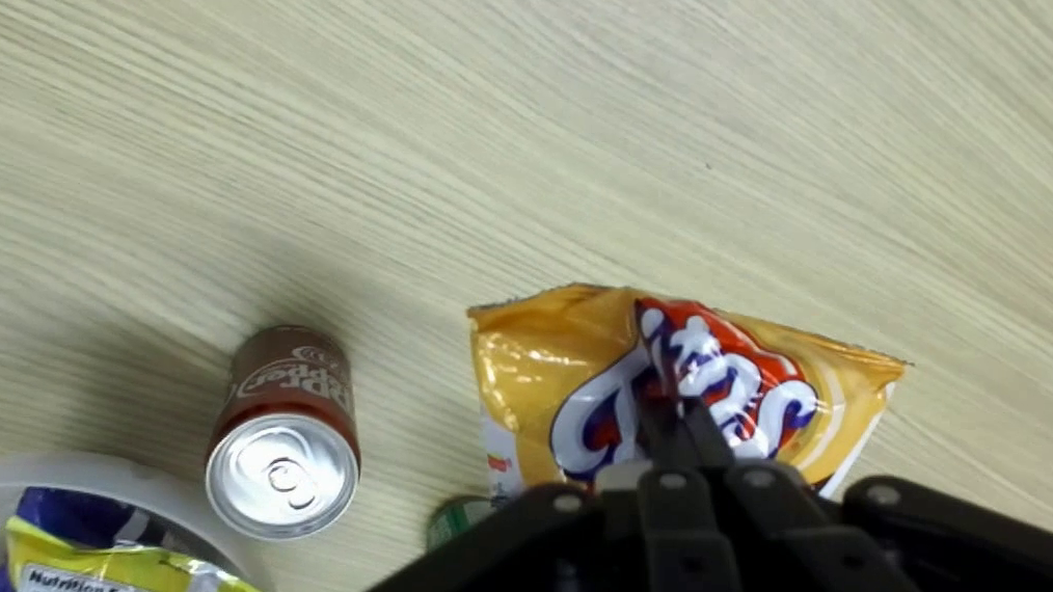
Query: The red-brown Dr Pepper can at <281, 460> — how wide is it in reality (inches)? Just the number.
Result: 2.1
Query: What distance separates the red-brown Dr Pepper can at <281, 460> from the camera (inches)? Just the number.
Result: 11.3
